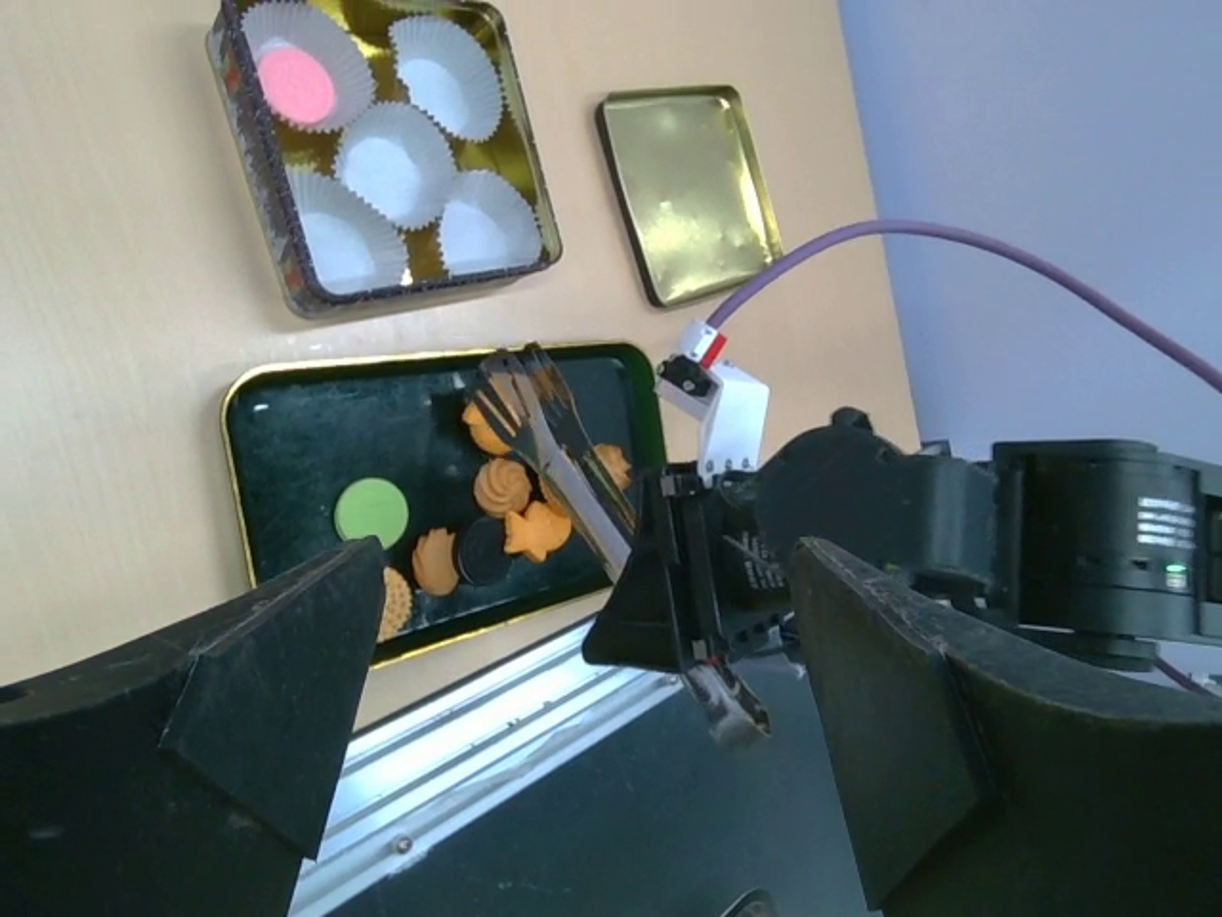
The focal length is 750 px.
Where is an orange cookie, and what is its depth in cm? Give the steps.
Position in the image: (434, 572)
Edges: (435, 530), (435, 595)
Apparent size = 595 − 530 = 65 px
Real size ≈ 4.0 cm
Distance = focal length × real size ÷ apparent size = 750 × 4.0 ÷ 65 = 46.2 cm
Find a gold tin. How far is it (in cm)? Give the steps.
Position in the image: (676, 144)
Edges: (662, 89), (720, 289)
Apparent size = √((720 − 662)² + (289 − 89)²) = 208 px
Real size ≈ 17.4 cm
Distance = focal length × real size ÷ apparent size = 750 × 17.4 ÷ 208 = 62.7 cm
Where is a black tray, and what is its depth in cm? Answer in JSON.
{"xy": [312, 428], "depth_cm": 44.0}
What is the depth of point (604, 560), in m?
0.434
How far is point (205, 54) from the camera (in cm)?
41.4
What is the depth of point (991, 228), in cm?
78.5
